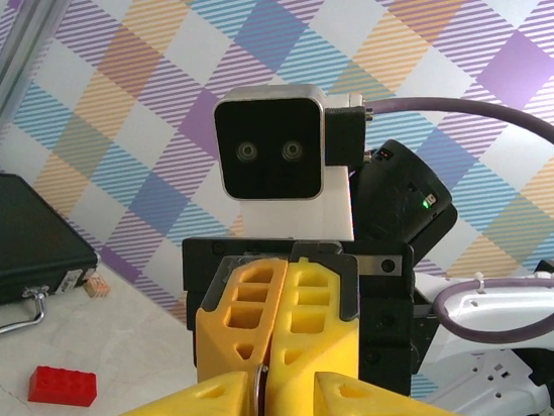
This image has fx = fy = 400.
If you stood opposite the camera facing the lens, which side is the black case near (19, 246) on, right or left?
right
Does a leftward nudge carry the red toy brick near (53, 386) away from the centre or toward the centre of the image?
away from the centre
